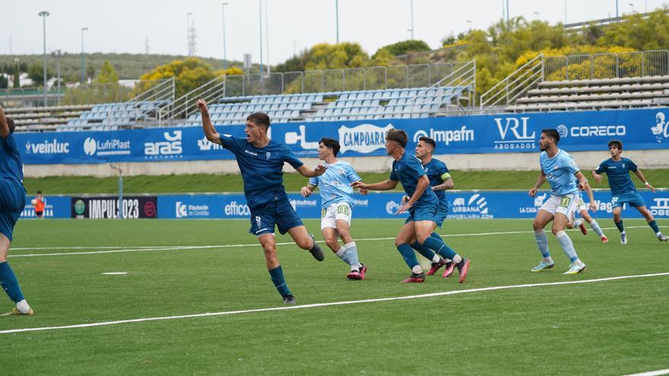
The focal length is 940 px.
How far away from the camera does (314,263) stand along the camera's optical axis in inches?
649

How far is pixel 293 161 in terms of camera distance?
424 inches

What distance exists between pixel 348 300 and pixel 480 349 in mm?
3496

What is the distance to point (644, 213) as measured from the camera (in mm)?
20922

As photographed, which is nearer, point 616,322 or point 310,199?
point 616,322

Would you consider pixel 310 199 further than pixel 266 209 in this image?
Yes

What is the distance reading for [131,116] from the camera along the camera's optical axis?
2221 inches

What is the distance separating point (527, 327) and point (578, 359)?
1.45 m

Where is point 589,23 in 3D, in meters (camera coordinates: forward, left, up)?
(75.56, -20.52, 13.21)

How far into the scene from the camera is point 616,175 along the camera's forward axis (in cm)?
2141

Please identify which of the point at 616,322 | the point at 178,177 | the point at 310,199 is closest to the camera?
the point at 616,322

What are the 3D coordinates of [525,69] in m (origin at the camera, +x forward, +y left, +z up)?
(53.16, -10.82, 6.71)

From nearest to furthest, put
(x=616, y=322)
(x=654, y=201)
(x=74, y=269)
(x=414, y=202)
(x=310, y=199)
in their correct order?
(x=616, y=322) → (x=414, y=202) → (x=74, y=269) → (x=654, y=201) → (x=310, y=199)

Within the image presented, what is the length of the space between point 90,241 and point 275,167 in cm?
1486

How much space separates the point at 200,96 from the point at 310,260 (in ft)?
141

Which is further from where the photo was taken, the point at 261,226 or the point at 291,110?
the point at 291,110

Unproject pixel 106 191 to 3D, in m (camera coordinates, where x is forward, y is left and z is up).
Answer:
(51.81, 12.56, -0.21)

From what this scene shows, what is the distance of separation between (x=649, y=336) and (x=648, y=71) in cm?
3926

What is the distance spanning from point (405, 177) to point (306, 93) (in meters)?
41.0

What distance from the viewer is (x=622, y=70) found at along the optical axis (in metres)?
45.3

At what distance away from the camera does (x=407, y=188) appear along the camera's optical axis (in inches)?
515

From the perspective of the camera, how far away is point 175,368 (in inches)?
268

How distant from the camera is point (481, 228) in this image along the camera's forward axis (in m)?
28.1
